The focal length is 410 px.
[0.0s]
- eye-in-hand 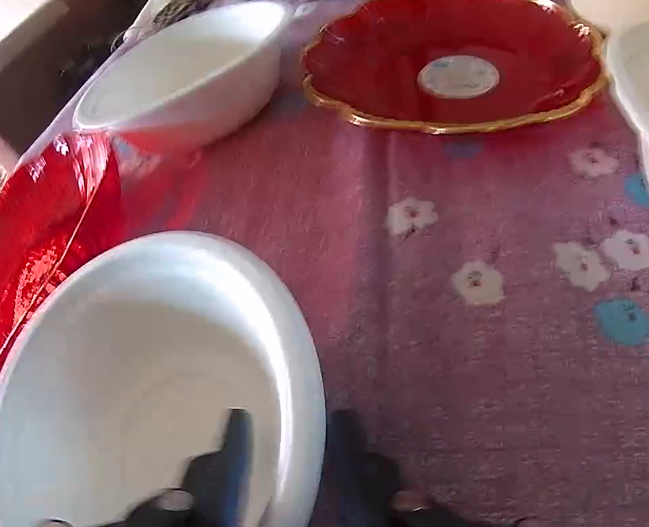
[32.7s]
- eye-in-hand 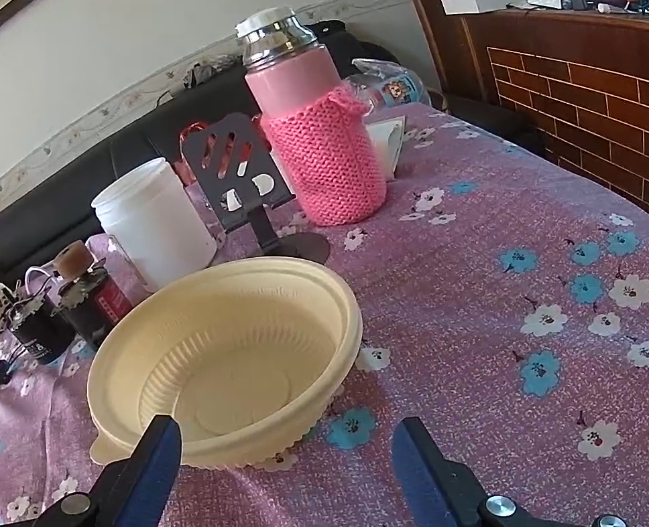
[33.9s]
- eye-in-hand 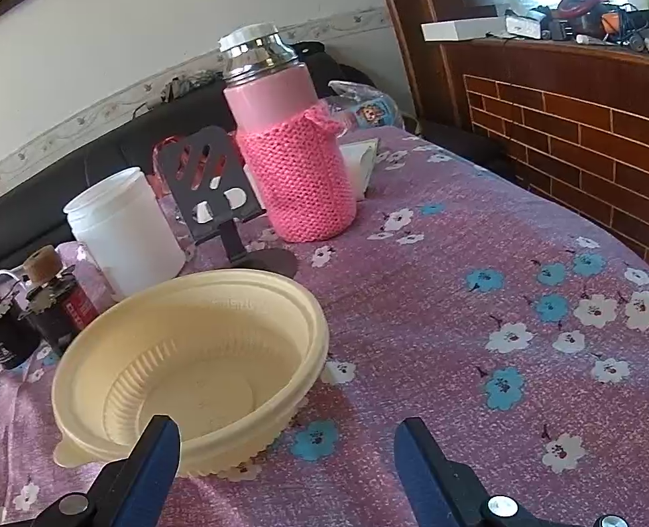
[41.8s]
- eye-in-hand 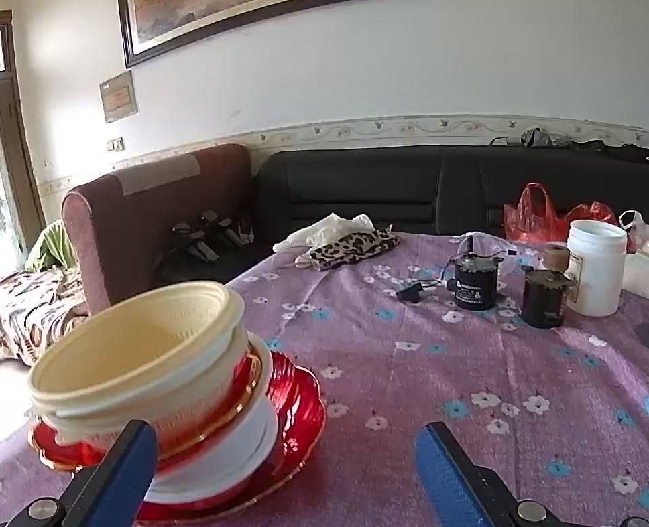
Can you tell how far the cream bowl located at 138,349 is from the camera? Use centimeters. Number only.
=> 27.5
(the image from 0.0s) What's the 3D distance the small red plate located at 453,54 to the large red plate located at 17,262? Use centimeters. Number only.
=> 33.6
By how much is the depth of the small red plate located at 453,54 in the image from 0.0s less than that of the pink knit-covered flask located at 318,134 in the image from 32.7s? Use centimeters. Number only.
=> 8.0
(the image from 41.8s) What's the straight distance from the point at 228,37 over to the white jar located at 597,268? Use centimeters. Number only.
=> 200.9
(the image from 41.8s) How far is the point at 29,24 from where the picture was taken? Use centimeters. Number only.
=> 223.4
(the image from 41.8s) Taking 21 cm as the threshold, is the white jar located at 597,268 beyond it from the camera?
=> yes
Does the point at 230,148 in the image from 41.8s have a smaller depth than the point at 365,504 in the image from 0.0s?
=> no
